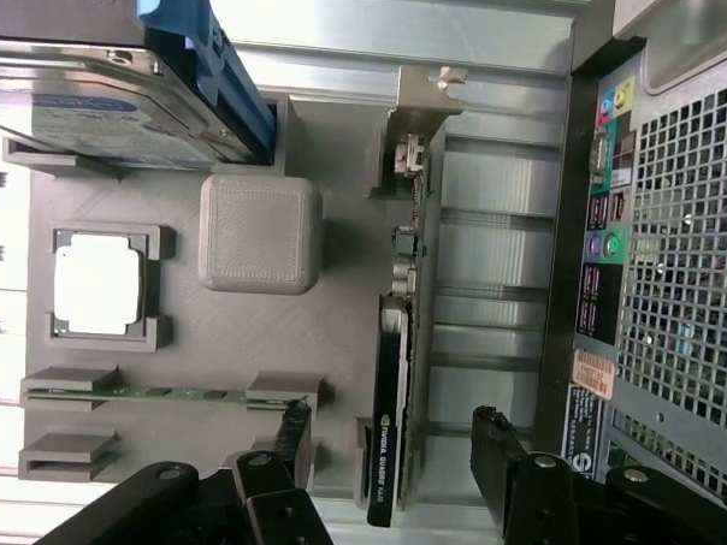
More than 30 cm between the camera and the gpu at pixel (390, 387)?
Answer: no
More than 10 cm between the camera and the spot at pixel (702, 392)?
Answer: yes
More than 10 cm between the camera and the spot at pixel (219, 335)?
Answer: yes
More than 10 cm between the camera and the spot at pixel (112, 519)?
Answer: no
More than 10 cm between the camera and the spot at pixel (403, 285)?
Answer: yes
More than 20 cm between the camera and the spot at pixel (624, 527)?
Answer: no
